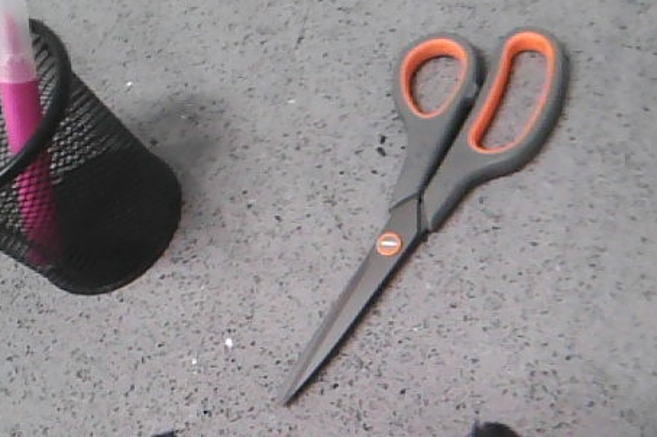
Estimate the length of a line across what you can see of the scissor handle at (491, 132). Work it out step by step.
Physical span: about 3.3 cm
Endpoints: (467, 120), (534, 155)
Span in the image = sqrt((534 - 467)^2 + (155 - 120)^2) = 76 px
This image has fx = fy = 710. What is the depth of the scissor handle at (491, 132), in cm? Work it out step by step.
Distance from the camera = focal length * physical span / span in the image = 710 * 3.3 / 76 = 30.8 cm
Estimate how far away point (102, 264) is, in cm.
32.2
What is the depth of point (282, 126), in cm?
34.9
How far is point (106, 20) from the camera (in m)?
0.420
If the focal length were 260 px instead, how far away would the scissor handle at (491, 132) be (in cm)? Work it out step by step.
Distance from the camera = focal length * physical span / span in the image = 260 * 3.3 / 76 = 11.3 cm
